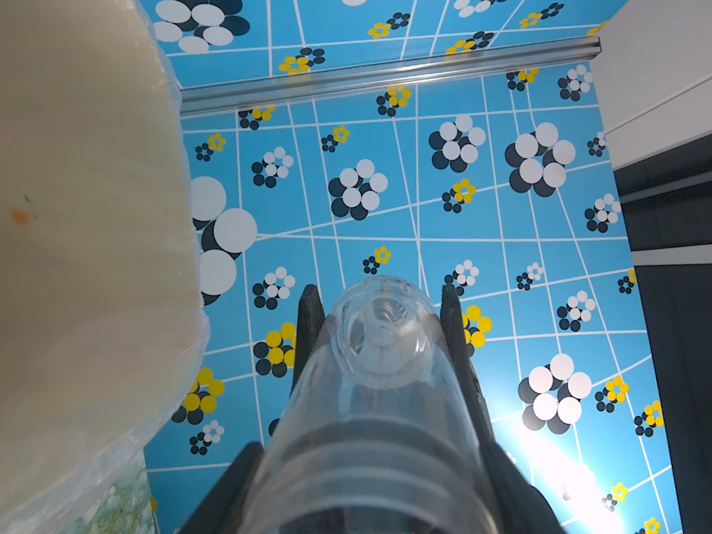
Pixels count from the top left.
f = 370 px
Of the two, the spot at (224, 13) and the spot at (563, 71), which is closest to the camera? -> spot at (224, 13)
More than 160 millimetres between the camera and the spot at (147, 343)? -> Yep.
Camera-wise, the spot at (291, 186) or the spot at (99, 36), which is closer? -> spot at (99, 36)
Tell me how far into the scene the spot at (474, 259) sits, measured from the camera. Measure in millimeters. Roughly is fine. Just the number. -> 698
